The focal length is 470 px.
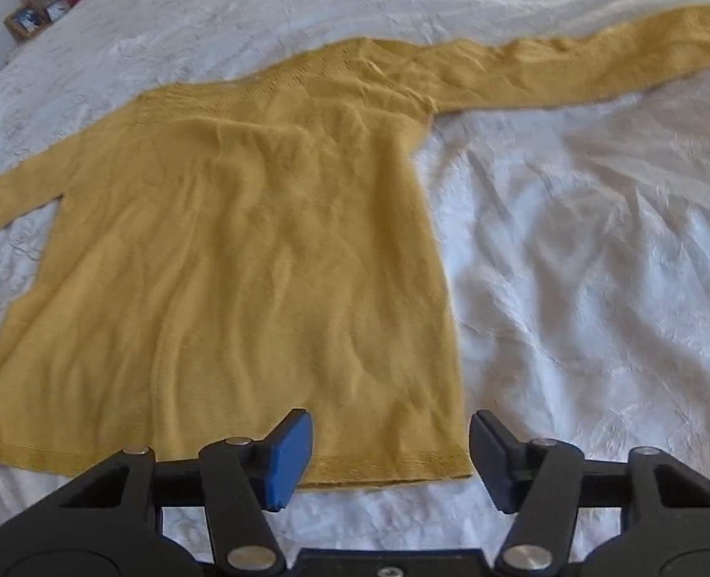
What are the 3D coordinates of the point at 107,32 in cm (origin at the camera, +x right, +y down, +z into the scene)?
(-55.0, -55.8, 79.8)

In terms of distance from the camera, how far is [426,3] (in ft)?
1.743

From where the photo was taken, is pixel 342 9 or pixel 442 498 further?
pixel 342 9

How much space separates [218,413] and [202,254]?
12.6 cm

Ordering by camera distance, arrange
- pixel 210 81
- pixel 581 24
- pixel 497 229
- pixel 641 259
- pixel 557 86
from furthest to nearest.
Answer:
pixel 210 81 → pixel 581 24 → pixel 557 86 → pixel 497 229 → pixel 641 259

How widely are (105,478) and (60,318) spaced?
1.037ft

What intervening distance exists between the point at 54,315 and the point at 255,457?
326 millimetres

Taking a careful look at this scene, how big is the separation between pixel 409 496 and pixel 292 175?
9.63 inches

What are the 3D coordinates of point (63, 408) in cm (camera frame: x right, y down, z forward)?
(-21.3, 8.2, 28.0)

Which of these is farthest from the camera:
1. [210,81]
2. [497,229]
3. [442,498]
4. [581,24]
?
[210,81]

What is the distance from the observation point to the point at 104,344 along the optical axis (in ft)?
0.995

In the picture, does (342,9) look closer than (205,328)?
No

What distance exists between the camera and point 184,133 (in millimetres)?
435

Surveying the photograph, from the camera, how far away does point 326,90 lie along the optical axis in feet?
1.394

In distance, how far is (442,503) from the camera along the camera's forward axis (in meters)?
0.203

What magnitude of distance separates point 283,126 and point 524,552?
1.299 feet

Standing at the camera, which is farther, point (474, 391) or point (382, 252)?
point (382, 252)

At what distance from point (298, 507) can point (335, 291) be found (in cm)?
12.4

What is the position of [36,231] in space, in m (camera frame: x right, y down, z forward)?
(-0.348, -0.066, 0.418)

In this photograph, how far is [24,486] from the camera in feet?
0.818

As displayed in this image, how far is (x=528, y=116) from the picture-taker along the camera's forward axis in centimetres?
35.6

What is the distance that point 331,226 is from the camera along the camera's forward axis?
1.003 feet

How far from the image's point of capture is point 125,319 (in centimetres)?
31.0
